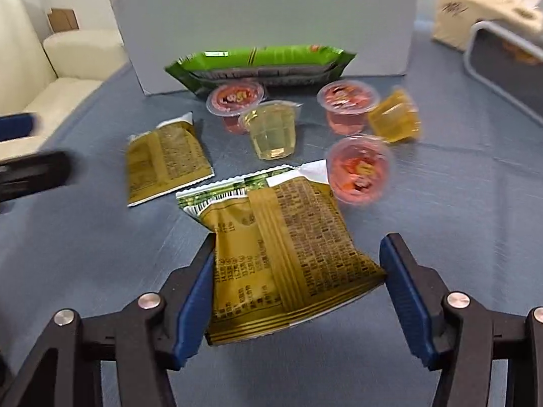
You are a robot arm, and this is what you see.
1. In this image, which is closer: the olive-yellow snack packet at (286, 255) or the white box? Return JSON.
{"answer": "olive-yellow snack packet"}
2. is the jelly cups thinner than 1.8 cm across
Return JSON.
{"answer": false}
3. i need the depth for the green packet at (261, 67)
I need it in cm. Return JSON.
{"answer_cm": 23.4}
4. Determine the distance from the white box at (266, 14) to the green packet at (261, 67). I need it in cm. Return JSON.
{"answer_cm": 5.7}
